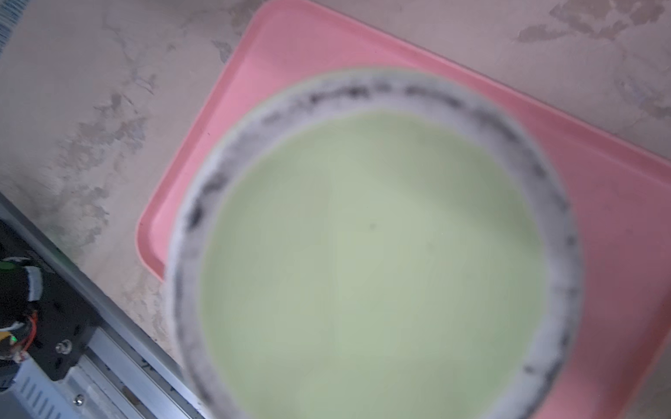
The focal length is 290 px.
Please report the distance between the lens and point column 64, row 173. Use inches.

13.6

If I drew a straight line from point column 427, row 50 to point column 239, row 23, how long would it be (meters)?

0.191

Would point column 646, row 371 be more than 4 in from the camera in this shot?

yes

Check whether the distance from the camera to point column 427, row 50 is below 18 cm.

no

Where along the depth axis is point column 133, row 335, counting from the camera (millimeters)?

286

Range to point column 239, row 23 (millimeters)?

309

